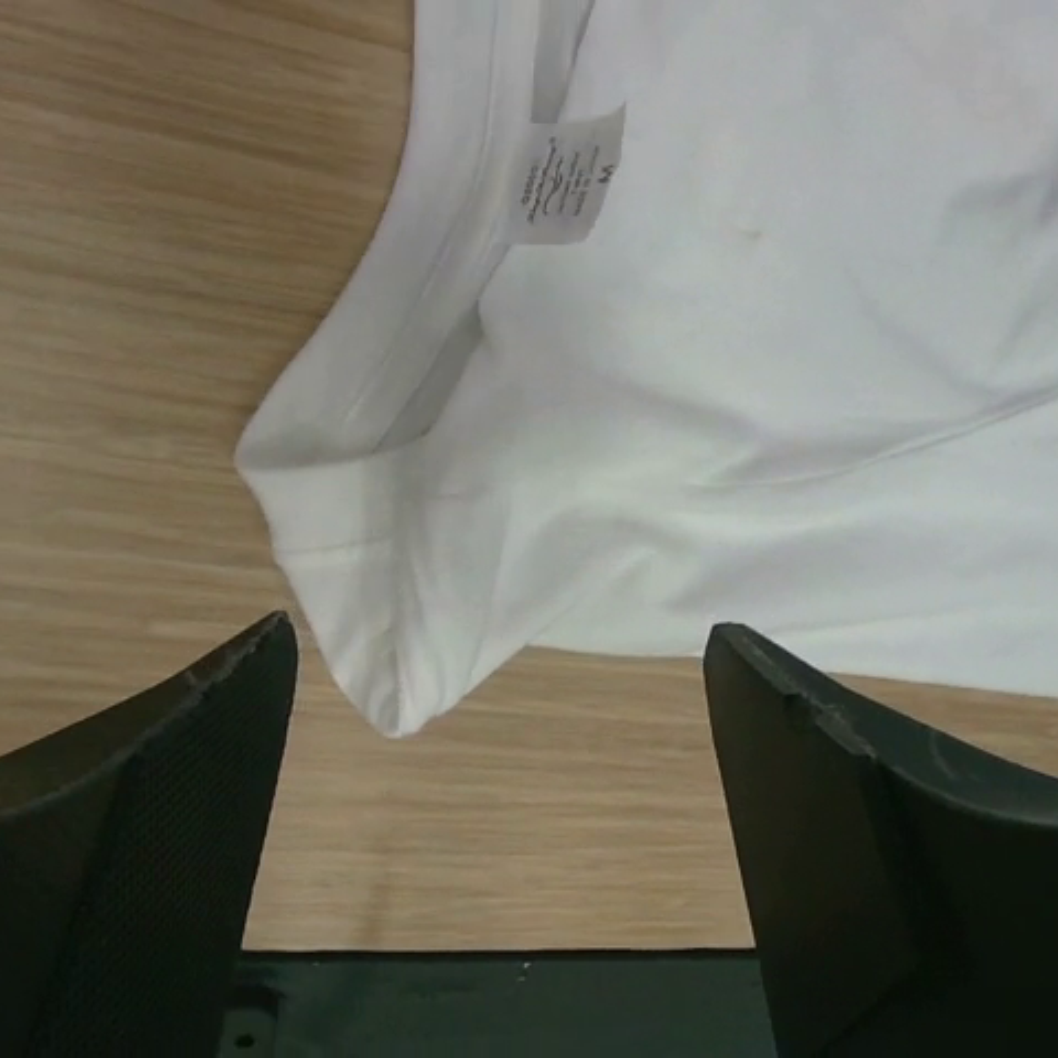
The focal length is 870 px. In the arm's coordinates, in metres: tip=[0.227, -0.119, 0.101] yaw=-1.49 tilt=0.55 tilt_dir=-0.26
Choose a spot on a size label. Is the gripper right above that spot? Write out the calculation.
Size label: at (571, 159)
Going straight down, the gripper lands at: (439, 483)
Offset right in the picture ~ 0.034 m
Offset up in the picture ~ 0.081 m
Picture right, in the arm's axes = (cos(yaw), sin(yaw)) = (cos(-1.49), sin(-1.49)) = (0.081, -0.997)
Picture up, in the arm's axes = (-sin(yaw), cos(yaw)) = (0.997, 0.081)
Move = offset right * picture right + offset up * picture up = 0.034 * (0.081, -0.997) + 0.081 * (0.997, 0.081) = (0.084, -0.027) m
New position = tip + move = (0.227, -0.119) + (0.084, -0.027) = (0.311, -0.146) m
Distance to move = sqrt(0.084**2 + (-0.027)**2) = 0.088 m
Lined up (within 0.02 m)? 0.088 >= 0.02, so no
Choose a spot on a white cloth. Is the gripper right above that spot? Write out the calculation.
White cloth: at (829, 397)
Going straight down, the gripper lands at: (439, 483)
Offset right in the picture ~ 0.112 m
Offset up in the picture ~ 0.020 m
Picture right, in the arm's axes = (cos(yaw), sin(yaw)) = (cos(-1.49), sin(-1.49)) = (0.081, -0.997)
Picture up, in the arm's axes = (-sin(yaw), cos(yaw)) = (0.997, 0.081)
Move = offset right * picture right + offset up * picture up = 0.112 * (0.081, -0.997) + 0.020 * (0.997, 0.081) = (0.029, -0.110) m
New position = tip + move = (0.227, -0.119) + (0.029, -0.110) = (0.256, -0.229) m
Distance to move = sqrt(0.029**2 + (-0.110)**2) = 0.114 m
Lined up (within 0.02 m)? 0.114 >= 0.02, so no
